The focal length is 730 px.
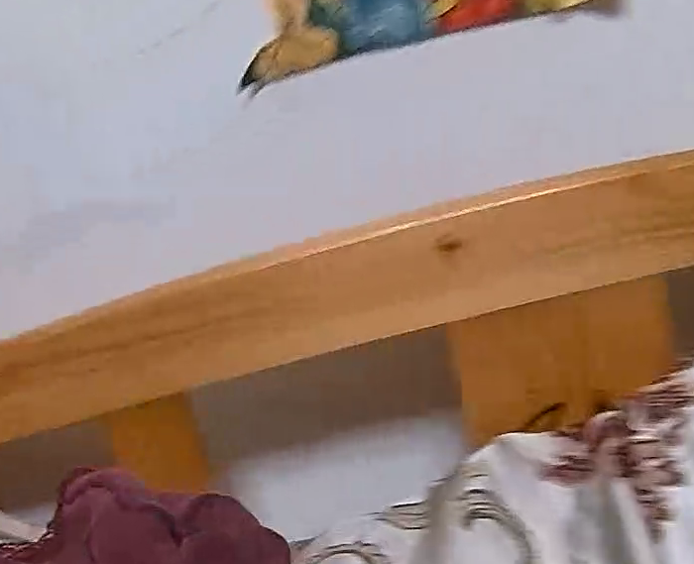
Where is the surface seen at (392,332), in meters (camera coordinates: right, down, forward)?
(0.022, 0.024, 0.364)

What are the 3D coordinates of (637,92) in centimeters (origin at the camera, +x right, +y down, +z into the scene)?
(17.5, -11.9, 40.7)

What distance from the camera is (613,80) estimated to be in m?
0.407

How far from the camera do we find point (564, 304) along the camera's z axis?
36.1cm

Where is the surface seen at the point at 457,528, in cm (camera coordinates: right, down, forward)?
(5.2, 10.8, 31.7)

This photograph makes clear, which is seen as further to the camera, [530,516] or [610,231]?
[610,231]

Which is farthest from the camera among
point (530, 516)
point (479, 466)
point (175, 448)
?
point (175, 448)

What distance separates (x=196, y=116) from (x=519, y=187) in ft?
0.607

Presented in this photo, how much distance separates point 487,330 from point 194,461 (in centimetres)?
17.1

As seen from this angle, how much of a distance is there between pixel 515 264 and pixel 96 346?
218 mm

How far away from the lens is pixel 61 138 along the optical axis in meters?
0.419

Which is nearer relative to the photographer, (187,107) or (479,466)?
(479,466)

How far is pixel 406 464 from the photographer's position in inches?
16.02

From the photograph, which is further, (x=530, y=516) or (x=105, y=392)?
(x=105, y=392)

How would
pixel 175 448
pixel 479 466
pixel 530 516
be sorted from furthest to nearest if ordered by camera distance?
pixel 175 448 → pixel 479 466 → pixel 530 516

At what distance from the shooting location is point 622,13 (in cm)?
40.0

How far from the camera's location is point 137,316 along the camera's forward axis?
36.8 centimetres

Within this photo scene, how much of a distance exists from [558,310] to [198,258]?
0.674 ft

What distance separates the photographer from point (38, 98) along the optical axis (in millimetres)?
415

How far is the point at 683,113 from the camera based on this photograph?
406mm

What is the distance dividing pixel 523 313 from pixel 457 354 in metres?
0.040

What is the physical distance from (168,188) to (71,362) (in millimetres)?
118

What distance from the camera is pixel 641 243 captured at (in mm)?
352
